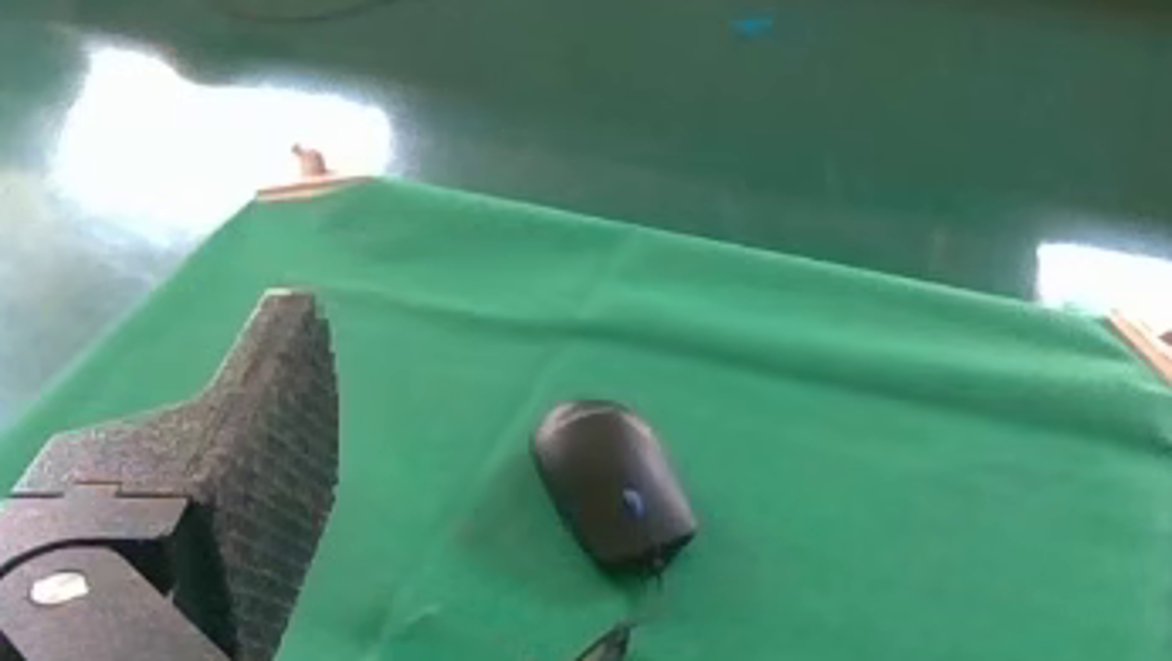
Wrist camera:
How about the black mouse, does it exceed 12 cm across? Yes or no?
No.
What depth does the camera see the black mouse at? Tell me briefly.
The distance between the lens and the black mouse is 67.2 cm.
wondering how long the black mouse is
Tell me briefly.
The physical length of the black mouse comes to roughly 8.7 cm.
